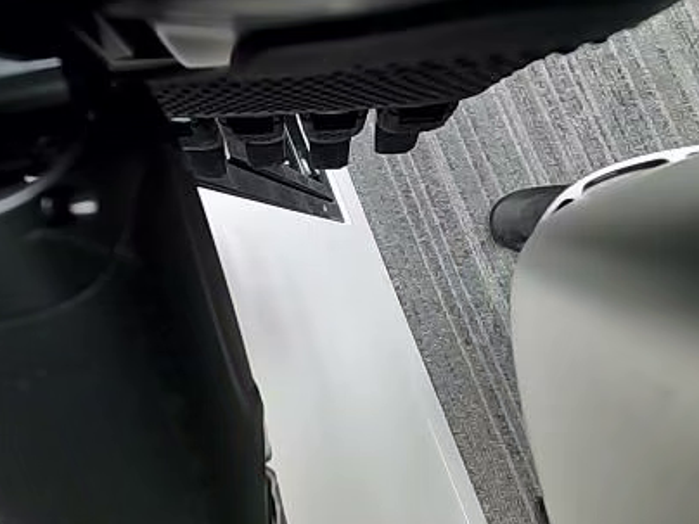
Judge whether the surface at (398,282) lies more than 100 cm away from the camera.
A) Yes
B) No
B

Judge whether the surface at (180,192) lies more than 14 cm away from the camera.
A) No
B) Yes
A

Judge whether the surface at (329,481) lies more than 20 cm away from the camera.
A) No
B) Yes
B

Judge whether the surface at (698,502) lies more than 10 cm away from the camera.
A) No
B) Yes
B

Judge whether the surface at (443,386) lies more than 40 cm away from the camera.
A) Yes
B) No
A

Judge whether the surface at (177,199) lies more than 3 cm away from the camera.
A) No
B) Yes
B

